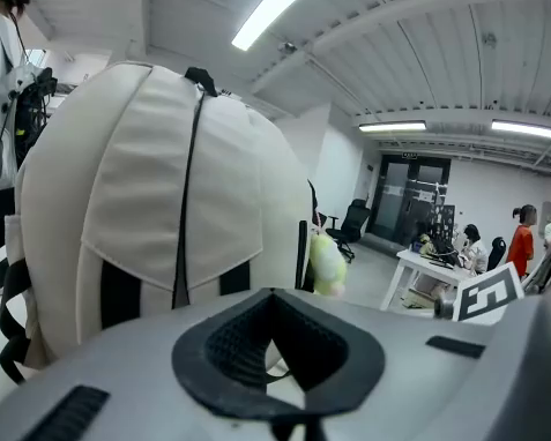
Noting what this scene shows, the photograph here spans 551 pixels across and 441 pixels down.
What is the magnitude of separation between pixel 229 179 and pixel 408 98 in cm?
343.1

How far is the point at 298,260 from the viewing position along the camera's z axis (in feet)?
0.66

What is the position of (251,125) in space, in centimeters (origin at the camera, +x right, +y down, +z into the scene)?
(-3.4, -13.3, 22.1)

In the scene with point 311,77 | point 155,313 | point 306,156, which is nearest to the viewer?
point 155,313

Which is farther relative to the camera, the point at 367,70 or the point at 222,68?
the point at 222,68

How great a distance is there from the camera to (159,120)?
11.9 cm

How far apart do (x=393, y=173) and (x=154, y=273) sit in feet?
16.90

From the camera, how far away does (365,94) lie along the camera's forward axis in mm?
2312

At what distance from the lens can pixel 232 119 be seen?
188 millimetres

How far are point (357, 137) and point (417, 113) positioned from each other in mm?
1451

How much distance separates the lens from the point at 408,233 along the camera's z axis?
12.145 feet

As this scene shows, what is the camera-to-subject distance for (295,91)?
2798 mm

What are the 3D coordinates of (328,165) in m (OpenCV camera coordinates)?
(1.045, -1.063, 3.225)

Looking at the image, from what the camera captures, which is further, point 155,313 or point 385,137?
point 385,137

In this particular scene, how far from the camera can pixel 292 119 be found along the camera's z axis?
11.763ft

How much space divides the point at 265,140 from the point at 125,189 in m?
0.18

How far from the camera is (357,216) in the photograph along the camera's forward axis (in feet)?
10.13

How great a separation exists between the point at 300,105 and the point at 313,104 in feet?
0.98

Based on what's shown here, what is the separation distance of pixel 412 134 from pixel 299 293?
4349 mm

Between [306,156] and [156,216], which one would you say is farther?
[306,156]

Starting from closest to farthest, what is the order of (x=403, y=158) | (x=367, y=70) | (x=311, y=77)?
1. (x=367, y=70)
2. (x=311, y=77)
3. (x=403, y=158)

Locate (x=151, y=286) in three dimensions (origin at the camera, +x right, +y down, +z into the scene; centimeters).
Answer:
(-8.1, 4.5, 9.7)

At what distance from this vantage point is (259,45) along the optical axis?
1703mm
